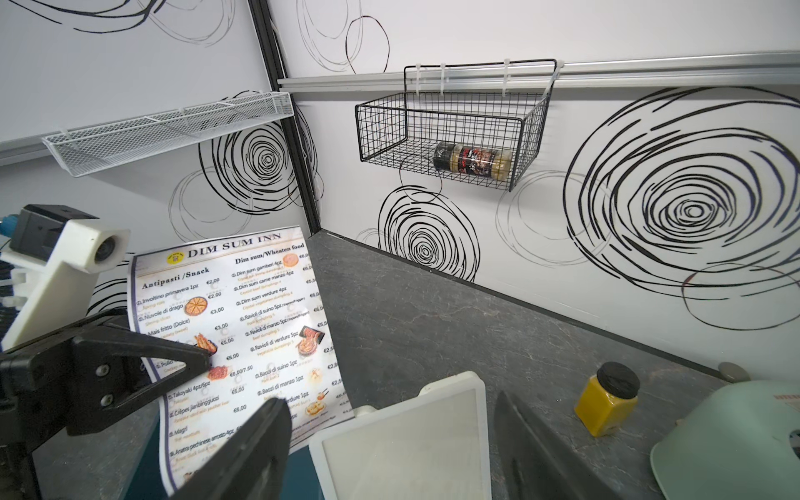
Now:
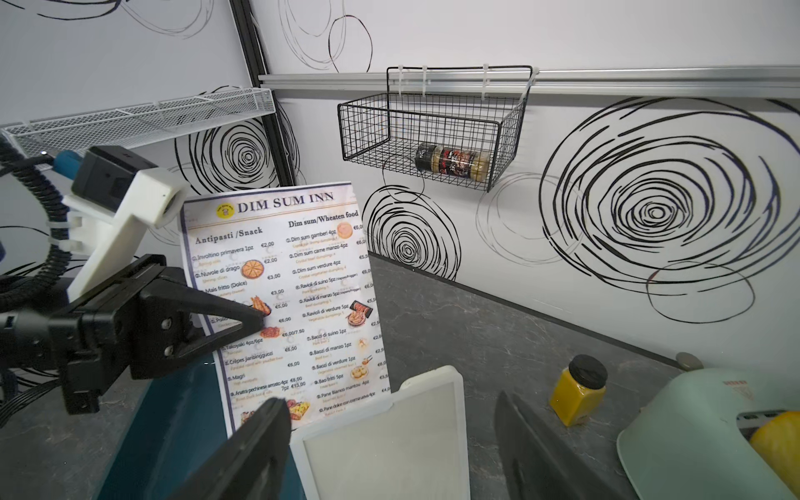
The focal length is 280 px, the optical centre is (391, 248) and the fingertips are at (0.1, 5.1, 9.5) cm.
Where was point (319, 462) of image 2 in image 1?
[336, 464]
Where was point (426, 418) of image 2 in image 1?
[445, 424]
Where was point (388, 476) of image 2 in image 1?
[406, 481]
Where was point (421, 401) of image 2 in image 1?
[441, 407]
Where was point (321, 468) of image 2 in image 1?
[339, 470]
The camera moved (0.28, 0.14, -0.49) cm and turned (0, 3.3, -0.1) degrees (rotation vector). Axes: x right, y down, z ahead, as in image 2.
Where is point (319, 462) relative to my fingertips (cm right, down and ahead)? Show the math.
Match in image 1: (336, 464)
Lens distortion: small
Without the rotation = (336, 464) rotated by (0, -3.3, 0.1) degrees = (319, 467)
Shift in y = 467 − 462 = 5 px, too small to triangulate
Estimated depth ≈ 25.1 cm
Right of the camera ≈ -6.5 cm
Down from the camera ≈ 17.9 cm
From the fingertips = (right, down, depth) − fingertips = (-6.5, 17.9, 25.1) − (0.1, 5.1, 9.5) = (-6.6, 12.8, 15.6) cm
Is that point where the fingertips would close? no
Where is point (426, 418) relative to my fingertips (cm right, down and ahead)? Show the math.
Match in image 1: (445, 424)
Lens distortion: small
Without the rotation = (445, 424) rotated by (0, -3.3, 0.1) degrees = (428, 422)
Shift in y = 422 − 418 = 4 px, too small to triangulate
Estimated depth ≈ 27.5 cm
Right of the camera ≈ 3.4 cm
Down from the camera ≈ 15.6 cm
From the fingertips = (right, down, depth) − fingertips = (3.4, 15.6, 27.5) − (0.1, 5.1, 9.5) = (3.3, 10.5, 18.0) cm
Is that point where the fingertips would close? no
